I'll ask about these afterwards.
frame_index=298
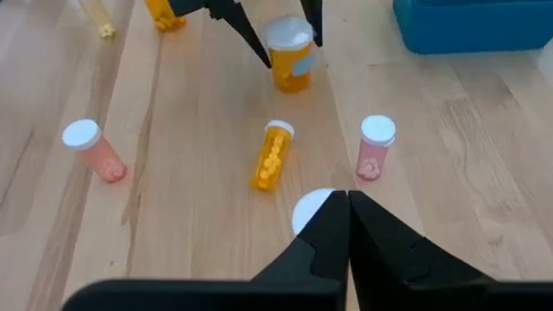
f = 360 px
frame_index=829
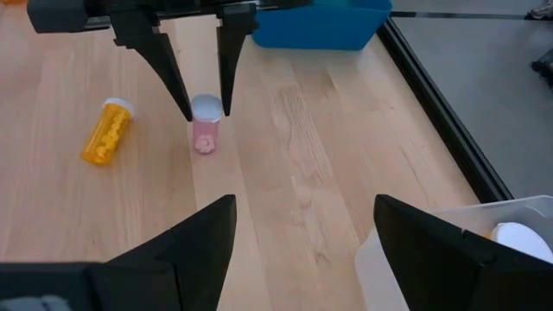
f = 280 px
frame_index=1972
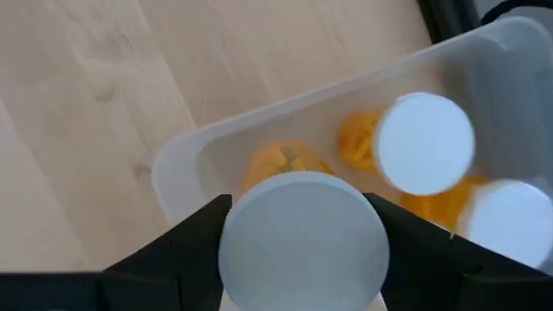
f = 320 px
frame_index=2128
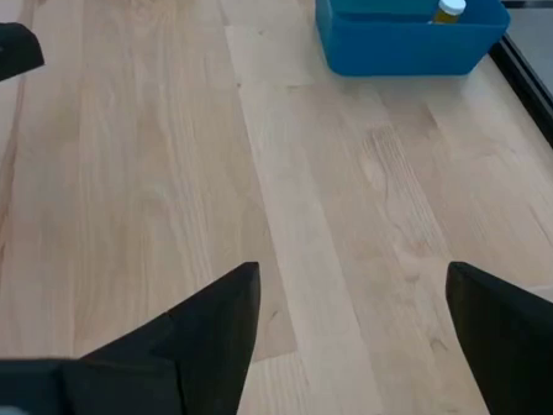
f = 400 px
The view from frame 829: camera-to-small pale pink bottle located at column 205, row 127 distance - 239 mm.
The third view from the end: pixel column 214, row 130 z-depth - 250 mm.
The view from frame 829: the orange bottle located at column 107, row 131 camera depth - 257 mm.
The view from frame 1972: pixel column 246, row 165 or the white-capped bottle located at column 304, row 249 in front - The white-capped bottle located at column 304, row 249.
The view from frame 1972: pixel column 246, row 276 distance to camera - 83 mm.
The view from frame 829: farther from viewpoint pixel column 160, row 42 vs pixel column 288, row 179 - Pixel column 288, row 179.
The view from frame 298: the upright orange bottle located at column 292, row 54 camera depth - 337 mm.
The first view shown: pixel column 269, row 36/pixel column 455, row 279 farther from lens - Pixel column 269, row 36.
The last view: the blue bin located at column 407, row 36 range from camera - 368 mm.
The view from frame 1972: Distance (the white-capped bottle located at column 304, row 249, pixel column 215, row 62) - 140 mm.
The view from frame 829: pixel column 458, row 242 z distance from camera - 66 mm.
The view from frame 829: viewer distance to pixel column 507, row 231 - 213 mm.
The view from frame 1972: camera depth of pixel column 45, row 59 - 176 mm.
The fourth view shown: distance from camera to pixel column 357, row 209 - 329 mm.
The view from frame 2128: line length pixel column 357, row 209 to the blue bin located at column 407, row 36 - 178 mm.
